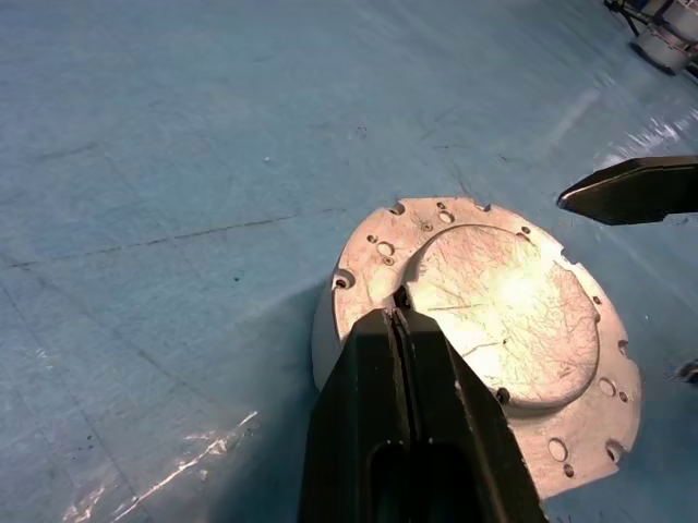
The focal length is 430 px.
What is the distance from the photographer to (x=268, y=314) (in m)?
0.144

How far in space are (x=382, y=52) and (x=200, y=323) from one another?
235 millimetres

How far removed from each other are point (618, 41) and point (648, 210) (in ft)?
1.898

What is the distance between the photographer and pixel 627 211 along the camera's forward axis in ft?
0.528

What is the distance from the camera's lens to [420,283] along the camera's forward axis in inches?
4.36

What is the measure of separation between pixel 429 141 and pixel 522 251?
0.139 metres

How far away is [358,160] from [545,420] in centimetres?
14.7

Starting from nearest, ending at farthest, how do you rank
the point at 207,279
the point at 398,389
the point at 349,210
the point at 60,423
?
1. the point at 398,389
2. the point at 60,423
3. the point at 207,279
4. the point at 349,210

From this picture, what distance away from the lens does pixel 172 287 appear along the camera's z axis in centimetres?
13.7

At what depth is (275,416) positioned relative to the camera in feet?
0.413

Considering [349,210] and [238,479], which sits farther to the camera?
[349,210]

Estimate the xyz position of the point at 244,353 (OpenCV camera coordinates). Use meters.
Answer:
(-0.033, 0.028, 0.132)

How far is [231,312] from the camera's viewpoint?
0.456ft

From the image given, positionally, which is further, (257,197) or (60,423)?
(257,197)

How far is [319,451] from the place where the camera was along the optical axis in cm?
6.4

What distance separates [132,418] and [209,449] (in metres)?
0.022

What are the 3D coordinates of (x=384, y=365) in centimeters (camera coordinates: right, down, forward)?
(0.6, 1.7, 7.3)

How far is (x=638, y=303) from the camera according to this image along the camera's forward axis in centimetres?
24.5

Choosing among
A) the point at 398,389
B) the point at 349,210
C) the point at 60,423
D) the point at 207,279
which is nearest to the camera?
the point at 398,389

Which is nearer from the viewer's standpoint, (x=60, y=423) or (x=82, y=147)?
(x=60, y=423)

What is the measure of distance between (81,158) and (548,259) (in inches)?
6.43

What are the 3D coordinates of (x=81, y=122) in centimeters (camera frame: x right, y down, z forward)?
(-10.4, -5.5, 16.2)

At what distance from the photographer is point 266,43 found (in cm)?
24.1
